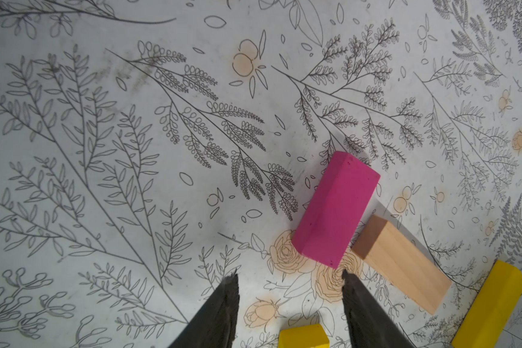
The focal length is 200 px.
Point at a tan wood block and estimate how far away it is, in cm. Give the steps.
Location: (383, 246)
Opposite edges: (389, 281), (416, 248)
Apparent span = sqrt((416 - 389)**2 + (281 - 248)**2) = 43 px
Actual span ~ 2.8 cm
Distance = focal length * actual span / apparent span = 200 * 2.8 / 43 = 13.0 cm
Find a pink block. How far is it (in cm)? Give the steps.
Location: (324, 232)
Opposite edges: (311, 258), (359, 160)
Apparent span = sqrt((359 - 311)**2 + (258 - 160)**2) = 109 px
Actual span ~ 6.0 cm
Distance = focal length * actual span / apparent span = 200 * 6.0 / 109 = 11.0 cm
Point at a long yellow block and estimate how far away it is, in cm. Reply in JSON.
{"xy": [479, 330], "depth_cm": 18.5}
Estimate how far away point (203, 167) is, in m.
0.105
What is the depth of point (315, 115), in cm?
12.1
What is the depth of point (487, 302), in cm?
19.0
